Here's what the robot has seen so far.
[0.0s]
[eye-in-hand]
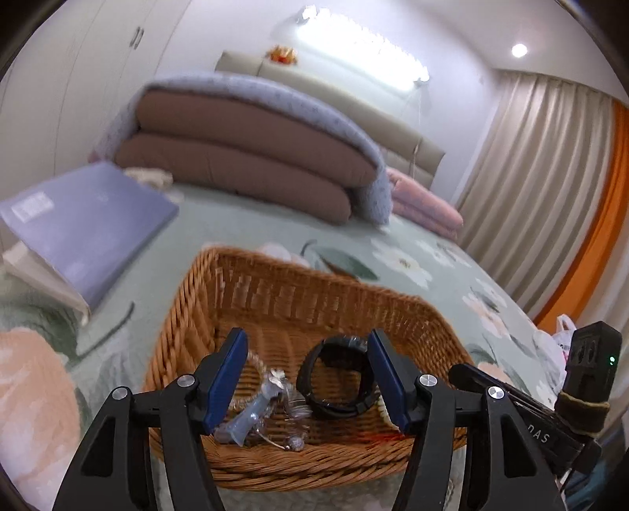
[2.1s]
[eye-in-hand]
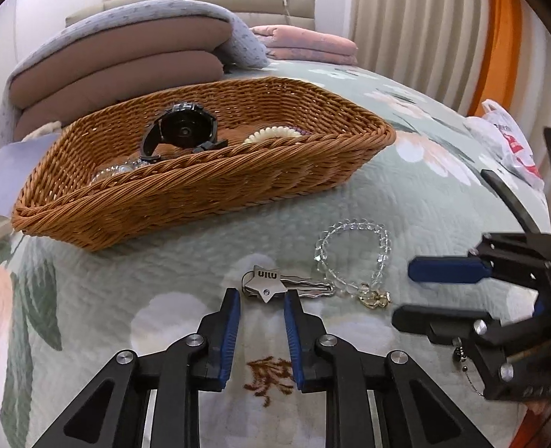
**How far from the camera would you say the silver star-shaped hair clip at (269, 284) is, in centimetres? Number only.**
12.9

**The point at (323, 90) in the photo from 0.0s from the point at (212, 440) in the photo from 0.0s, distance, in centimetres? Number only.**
175.4

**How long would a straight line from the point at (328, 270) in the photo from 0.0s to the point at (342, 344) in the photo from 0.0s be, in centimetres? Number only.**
23.4

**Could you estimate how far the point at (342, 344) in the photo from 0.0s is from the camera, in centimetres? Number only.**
17.5

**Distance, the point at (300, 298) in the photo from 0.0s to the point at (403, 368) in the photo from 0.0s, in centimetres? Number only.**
16.5

